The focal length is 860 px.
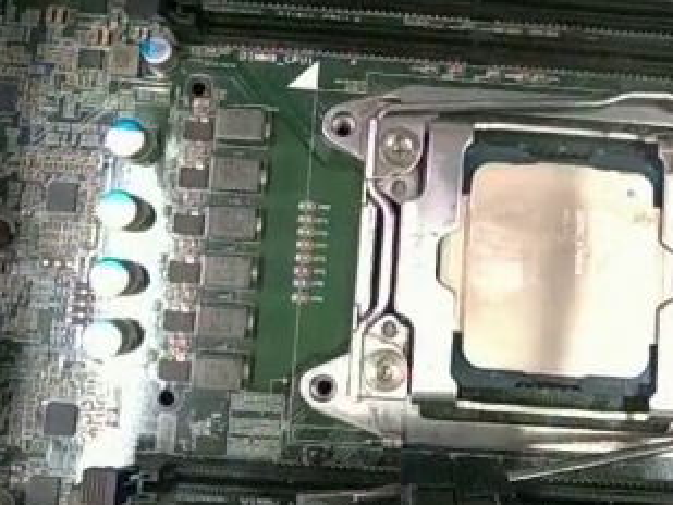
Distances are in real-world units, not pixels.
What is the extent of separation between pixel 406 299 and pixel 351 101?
0.045 m

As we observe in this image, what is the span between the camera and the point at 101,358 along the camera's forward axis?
0.595 feet

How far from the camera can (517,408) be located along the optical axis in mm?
179

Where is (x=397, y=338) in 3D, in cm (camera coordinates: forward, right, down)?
(18.2, 1.3, 1.8)

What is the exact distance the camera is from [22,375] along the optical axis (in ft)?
0.624

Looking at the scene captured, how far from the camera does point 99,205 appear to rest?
0.182m

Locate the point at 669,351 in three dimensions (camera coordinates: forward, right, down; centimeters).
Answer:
(17.7, 6.9, 2.1)

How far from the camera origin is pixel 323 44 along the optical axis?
189mm

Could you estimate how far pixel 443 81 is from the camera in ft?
0.617

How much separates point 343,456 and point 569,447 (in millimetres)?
48

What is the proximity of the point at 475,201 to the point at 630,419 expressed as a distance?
56mm

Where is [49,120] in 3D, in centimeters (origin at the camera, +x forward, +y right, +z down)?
(19.2, -6.3, -2.9)

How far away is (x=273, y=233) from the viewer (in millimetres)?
189

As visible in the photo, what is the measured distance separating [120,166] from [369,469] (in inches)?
3.30

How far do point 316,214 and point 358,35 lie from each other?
0.134ft

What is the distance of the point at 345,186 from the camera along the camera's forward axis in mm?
189

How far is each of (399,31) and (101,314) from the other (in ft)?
0.291

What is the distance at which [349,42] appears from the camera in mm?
189
